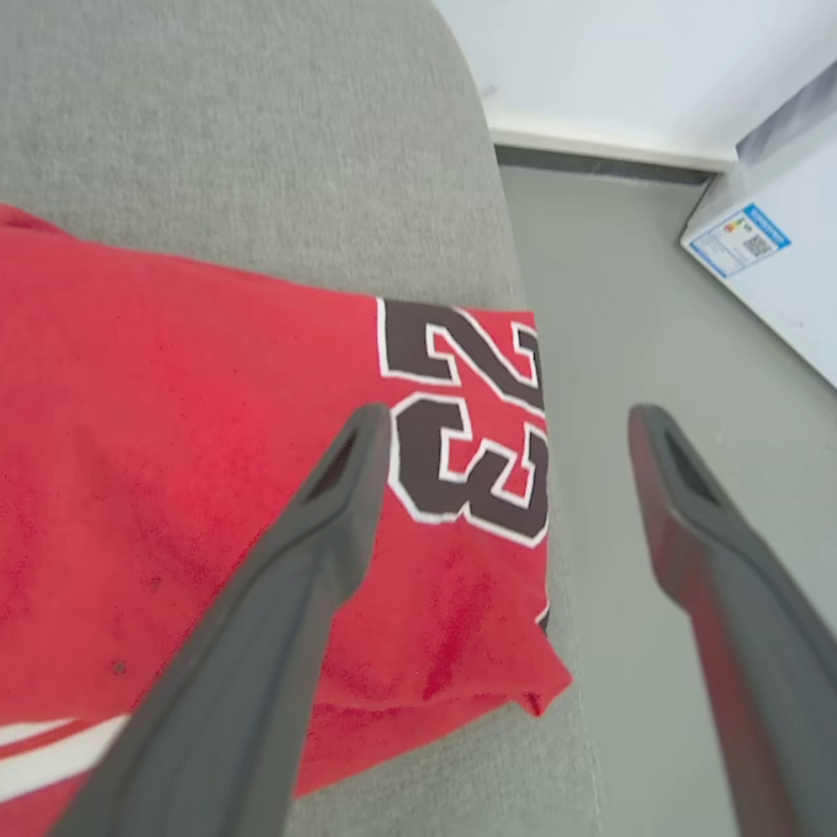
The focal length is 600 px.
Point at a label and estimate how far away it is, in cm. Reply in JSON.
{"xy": [747, 237], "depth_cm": 74.9}
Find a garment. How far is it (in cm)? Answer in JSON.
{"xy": [25, 533], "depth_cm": 15.3}
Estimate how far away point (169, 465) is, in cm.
17.3
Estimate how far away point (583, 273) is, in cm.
74.4
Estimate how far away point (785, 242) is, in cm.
73.1
